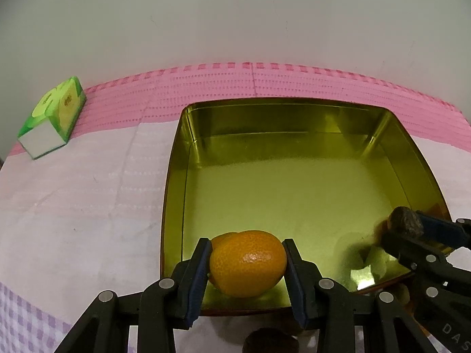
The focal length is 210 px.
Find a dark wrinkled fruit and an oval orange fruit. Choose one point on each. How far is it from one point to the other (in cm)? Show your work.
Dark wrinkled fruit: at (269, 350), depth ≈ 9.9 cm
Oval orange fruit: at (248, 260), depth ≈ 9.4 cm
Offset in the image plane ≈ 6.7 cm
Depth offset = 9.9 - 9.4 = 0.5 cm
Total distance = √(offset in the image plane² + depth offset²) = √(6.7² + 0.5²) = 6.7 cm
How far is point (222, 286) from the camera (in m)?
0.10
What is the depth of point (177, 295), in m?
0.07
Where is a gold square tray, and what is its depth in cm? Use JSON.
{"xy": [316, 173], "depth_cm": 20.0}
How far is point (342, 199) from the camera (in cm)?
18.4
